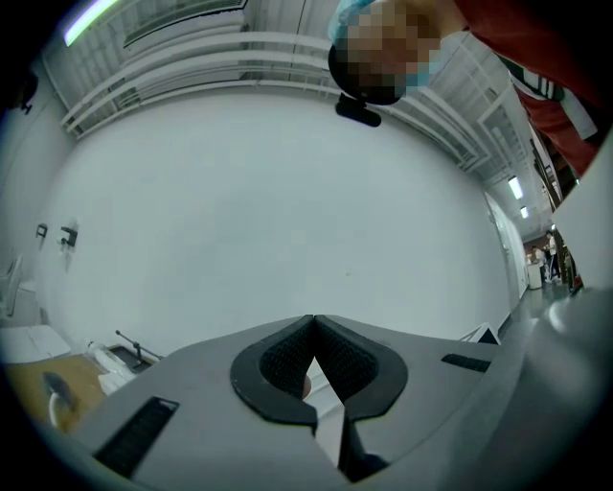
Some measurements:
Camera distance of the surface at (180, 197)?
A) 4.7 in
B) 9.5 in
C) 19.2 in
C) 19.2 in
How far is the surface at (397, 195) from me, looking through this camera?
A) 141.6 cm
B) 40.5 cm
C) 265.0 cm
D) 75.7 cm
D) 75.7 cm
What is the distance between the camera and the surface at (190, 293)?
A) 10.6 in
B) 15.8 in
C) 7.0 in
B) 15.8 in
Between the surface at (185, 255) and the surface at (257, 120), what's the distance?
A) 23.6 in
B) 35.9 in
B) 35.9 in
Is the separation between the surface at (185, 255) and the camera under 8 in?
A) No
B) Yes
A) No
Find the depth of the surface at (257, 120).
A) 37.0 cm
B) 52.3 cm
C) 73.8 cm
C) 73.8 cm
